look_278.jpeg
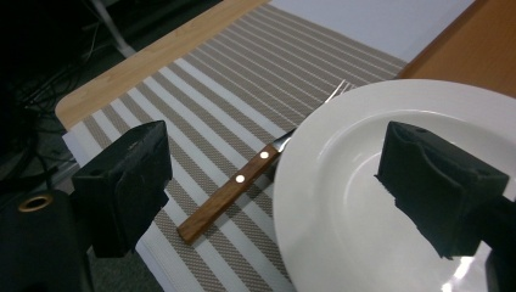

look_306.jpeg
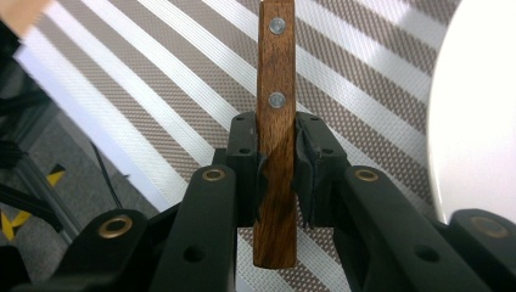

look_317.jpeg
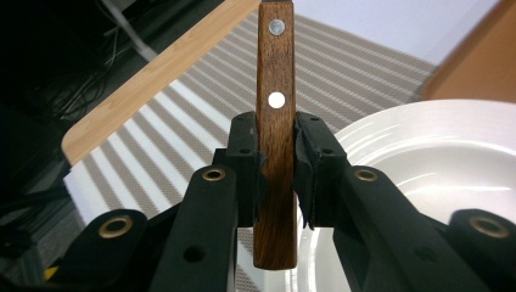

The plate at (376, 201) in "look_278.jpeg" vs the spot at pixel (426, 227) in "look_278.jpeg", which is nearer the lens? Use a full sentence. Of the plate at (376, 201) in "look_278.jpeg" and the spot at pixel (426, 227) in "look_278.jpeg", the lower depth value goes to the spot at pixel (426, 227) in "look_278.jpeg".
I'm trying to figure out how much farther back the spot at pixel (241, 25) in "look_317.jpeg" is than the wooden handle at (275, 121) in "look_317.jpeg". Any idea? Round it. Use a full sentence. Subtracting the depth of the wooden handle at (275, 121) in "look_317.jpeg" from that of the spot at pixel (241, 25) in "look_317.jpeg" gives 0.23 m.
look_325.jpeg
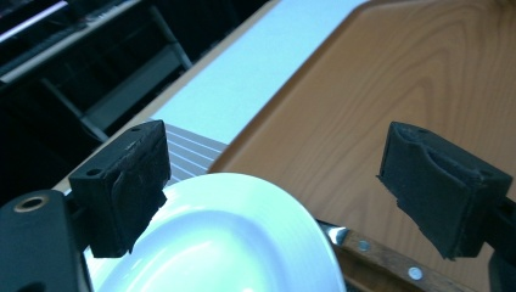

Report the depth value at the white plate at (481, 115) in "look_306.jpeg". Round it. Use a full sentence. The white plate at (481, 115) in "look_306.jpeg" is at a depth of 0.09 m.
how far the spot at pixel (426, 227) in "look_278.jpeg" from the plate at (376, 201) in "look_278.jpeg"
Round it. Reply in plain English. Straight-line distance, the spot at pixel (426, 227) in "look_278.jpeg" to the plate at (376, 201) in "look_278.jpeg": 0.12 m.
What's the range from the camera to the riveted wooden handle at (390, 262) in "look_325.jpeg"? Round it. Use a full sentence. The distance between the lens and the riveted wooden handle at (390, 262) in "look_325.jpeg" is 0.14 m.
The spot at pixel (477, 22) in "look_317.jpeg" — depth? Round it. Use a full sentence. The picture puts the spot at pixel (477, 22) in "look_317.jpeg" at a depth of 0.24 m.
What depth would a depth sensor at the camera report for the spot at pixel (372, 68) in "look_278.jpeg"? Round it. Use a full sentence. The picture puts the spot at pixel (372, 68) in "look_278.jpeg" at a depth of 0.28 m.
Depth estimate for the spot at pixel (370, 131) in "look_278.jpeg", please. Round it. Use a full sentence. Measured from the camera, the spot at pixel (370, 131) in "look_278.jpeg" is 0.21 m away.
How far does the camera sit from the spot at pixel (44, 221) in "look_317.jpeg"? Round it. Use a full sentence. The spot at pixel (44, 221) in "look_317.jpeg" sits 1.23 m from the camera.
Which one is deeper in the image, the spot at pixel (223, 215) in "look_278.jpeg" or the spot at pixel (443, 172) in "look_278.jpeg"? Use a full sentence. Comparing the spot at pixel (443, 172) in "look_278.jpeg" with the spot at pixel (223, 215) in "look_278.jpeg", the object at greater depth is the spot at pixel (223, 215) in "look_278.jpeg".
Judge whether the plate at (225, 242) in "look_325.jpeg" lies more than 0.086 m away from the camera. Yes
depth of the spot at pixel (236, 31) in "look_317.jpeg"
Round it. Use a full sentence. The range from the camera to the spot at pixel (236, 31) in "look_317.jpeg" is 0.33 m.
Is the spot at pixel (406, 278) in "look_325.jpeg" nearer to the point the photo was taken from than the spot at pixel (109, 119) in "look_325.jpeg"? Yes
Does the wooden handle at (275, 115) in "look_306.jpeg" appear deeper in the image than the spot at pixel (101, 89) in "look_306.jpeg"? No
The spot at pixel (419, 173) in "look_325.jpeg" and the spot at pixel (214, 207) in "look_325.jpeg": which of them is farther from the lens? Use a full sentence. When the spot at pixel (419, 173) in "look_325.jpeg" and the spot at pixel (214, 207) in "look_325.jpeg" are compared by camera distance, the farther is the spot at pixel (214, 207) in "look_325.jpeg".
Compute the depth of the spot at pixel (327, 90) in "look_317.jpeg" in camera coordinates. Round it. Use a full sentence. The z-distance from the camera to the spot at pixel (327, 90) in "look_317.jpeg" is 0.24 m.
